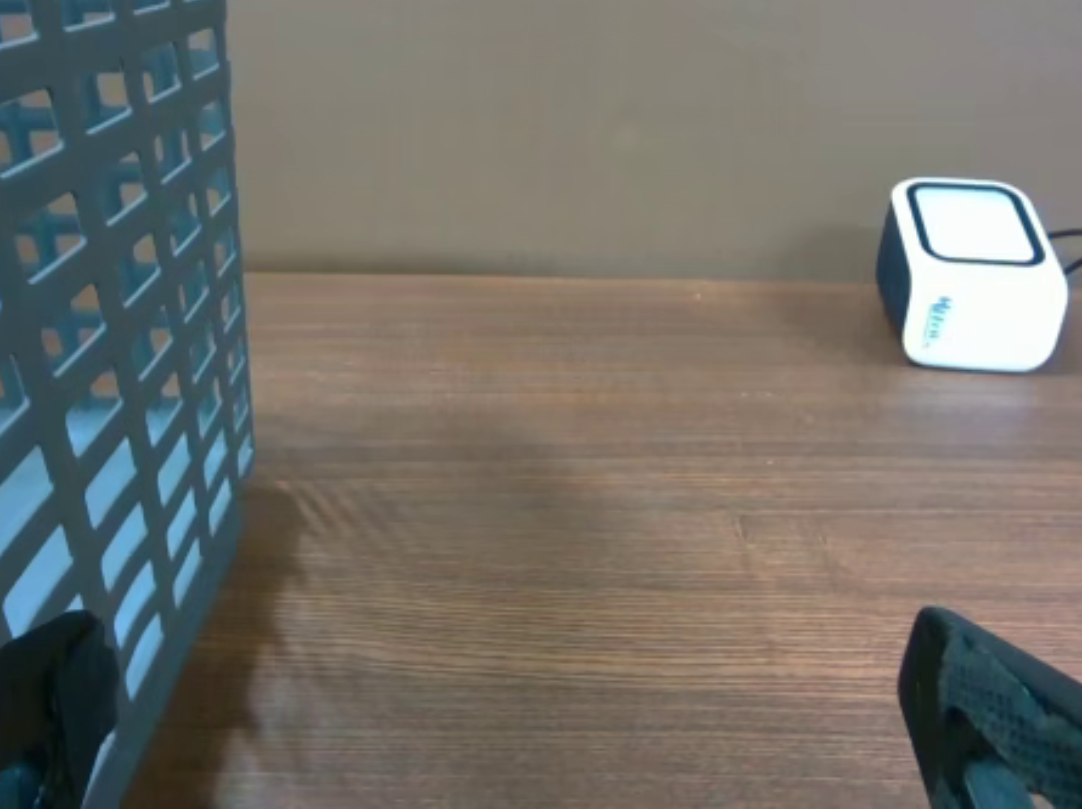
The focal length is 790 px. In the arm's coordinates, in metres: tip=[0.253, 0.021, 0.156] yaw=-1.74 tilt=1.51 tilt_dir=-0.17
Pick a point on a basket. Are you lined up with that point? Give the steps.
Basket: pixel (66, 154)
Spot straight below the gripper: below the image
Error right in the image ≈ -0.098 m
Error up in the image ≈ 0.111 m
Image right, in the arm's axes = (cos(yaw), sin(yaw)) = (cos(-1.74), sin(-1.74)) = (-0.168, -0.986)
Image up, in the arm's axes = (-sin(yaw), cos(yaw)) = (0.986, -0.168)
Move = error right · image right + error up · image up = -0.098 · (-0.168, -0.986) + 0.111 · (0.986, -0.168) = (0.126, 0.078) m
New position = tip + move = (0.253, 0.021) + (0.126, 0.078) = (0.379, 0.099) m
Length of the move = √(0.126² + 0.078²) = 0.148 m
Lined up (within 0.02 m)? 0.148 ≥ 0.02, so no
